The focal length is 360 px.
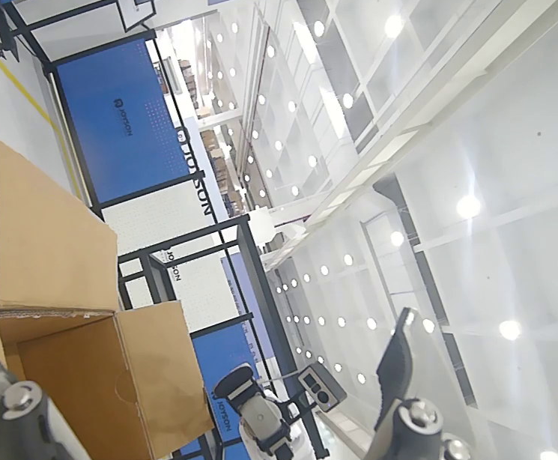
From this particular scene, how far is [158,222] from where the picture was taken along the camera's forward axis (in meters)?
3.459

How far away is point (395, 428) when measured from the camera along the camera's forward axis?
7.7 centimetres

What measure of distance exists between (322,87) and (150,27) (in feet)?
8.893

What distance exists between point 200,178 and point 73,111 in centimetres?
149.0

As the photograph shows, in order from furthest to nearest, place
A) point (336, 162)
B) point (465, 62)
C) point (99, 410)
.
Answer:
point (336, 162), point (465, 62), point (99, 410)

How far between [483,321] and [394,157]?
260.8cm

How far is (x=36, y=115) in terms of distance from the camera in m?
2.989

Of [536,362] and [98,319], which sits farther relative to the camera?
[536,362]

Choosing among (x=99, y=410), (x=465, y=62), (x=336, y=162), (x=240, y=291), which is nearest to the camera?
(x=99, y=410)

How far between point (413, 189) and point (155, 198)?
377.0cm

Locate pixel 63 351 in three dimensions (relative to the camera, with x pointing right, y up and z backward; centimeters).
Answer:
(-31.4, -17.3, -46.4)

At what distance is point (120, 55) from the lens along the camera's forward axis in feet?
12.360

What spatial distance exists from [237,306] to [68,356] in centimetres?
281.4

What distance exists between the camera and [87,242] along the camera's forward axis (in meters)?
0.384

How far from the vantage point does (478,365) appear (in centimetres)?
501.7

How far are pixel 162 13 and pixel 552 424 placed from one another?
247.49 inches

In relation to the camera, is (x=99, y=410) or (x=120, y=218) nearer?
(x=99, y=410)

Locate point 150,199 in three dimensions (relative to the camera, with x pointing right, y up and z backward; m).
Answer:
(-1.259, 0.310, -3.512)

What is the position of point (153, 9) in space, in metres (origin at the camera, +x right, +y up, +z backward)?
(-1.033, 1.810, -3.108)

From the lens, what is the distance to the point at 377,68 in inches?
209.13

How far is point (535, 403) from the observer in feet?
14.668

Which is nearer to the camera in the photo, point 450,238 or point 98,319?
point 98,319

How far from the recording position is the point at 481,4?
4.119 metres
